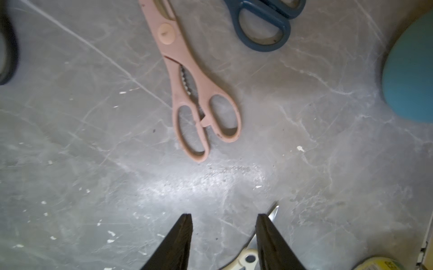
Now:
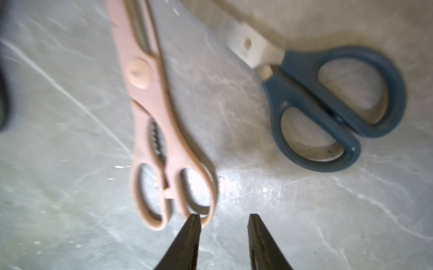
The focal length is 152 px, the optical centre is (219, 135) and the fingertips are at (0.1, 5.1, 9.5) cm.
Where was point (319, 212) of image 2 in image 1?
[279, 92]
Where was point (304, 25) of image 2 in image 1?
out of view
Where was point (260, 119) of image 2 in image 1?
[226, 25]
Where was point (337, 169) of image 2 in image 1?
[279, 45]
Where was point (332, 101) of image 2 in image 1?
out of view
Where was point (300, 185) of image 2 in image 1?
[261, 73]
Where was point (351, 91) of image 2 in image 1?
out of view
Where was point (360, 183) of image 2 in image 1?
[298, 61]
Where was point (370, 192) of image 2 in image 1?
[306, 67]
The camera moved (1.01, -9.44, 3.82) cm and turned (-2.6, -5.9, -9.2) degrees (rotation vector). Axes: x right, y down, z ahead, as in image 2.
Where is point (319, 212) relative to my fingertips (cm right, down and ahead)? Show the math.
In image 1: (279, 92)
Lens distortion: small
With the camera's turn undone = (279, 92) rotated by (2.6, 5.9, 9.2) degrees = (306, 94)
Disparity in y = 94 - 212 = -118 px
Pixels from centre = 94 - 135 = -41 px
Depth = (focal length * move down - pixels from centre * move ahead) / disparity = (152 * (-9.44) - (-41) * 3.82) / (-118) = (-1434.88 - (-156.62)) / (-118) = -1278.26 / (-118) = 10.8 cm
Right of the camera ~ 7.1 cm
Down from the camera ~ 5.1 cm
Offset = (right, down, depth) - fingertips = (7.1, 5.1, 10.8) - (0.1, 5.1, 9.5) = (7.0, 0.0, 1.3) cm
Between the fingers? no
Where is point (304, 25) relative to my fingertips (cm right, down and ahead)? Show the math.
In image 1: out of view, so can't triangulate
Depth ~ 8.4 cm
Right of the camera ~ 4.7 cm
Down from the camera ~ -5.7 cm
Offset = (right, down, depth) - fingertips = (4.7, -5.7, 8.4) - (0.1, 5.1, 9.5) = (4.6, -10.8, -1.1) cm
Between the fingers? no
